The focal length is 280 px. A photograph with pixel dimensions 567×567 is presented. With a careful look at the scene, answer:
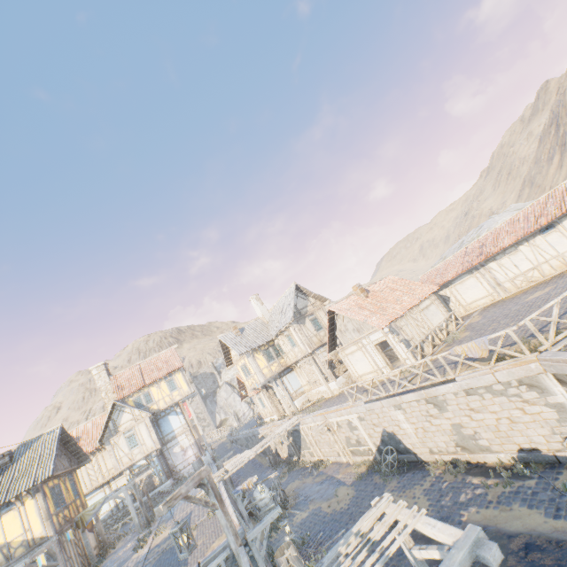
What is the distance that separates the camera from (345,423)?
1791 centimetres

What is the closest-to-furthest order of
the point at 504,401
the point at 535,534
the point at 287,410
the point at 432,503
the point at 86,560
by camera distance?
1. the point at 535,534
2. the point at 504,401
3. the point at 432,503
4. the point at 86,560
5. the point at 287,410

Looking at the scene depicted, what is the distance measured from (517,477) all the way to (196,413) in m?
61.6

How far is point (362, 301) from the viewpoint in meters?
20.1

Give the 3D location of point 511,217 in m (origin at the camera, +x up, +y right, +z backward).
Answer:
(4.86, 16.81, -20.89)

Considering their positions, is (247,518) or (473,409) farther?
(247,518)

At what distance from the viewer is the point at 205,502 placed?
6.60 metres

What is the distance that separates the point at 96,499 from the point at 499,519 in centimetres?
3211

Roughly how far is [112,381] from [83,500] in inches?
455

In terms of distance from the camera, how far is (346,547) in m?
6.77

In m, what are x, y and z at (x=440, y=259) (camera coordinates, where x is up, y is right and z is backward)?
(3.23, 20.87, -37.62)

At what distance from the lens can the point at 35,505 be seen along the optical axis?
52.5 ft

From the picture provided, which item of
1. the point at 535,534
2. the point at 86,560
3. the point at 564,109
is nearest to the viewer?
the point at 535,534

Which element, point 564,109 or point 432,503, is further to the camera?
point 564,109

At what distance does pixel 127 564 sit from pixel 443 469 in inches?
631

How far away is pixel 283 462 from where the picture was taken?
26797mm

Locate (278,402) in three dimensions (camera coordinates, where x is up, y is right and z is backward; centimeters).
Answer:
(-1206, -49, -2869)

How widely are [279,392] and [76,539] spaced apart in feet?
53.6

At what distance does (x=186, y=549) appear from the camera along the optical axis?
5.52 meters

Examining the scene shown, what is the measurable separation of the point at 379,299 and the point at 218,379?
190ft

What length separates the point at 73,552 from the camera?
1675cm

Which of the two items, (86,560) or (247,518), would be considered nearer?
(247,518)

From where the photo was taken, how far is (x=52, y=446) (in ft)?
59.9
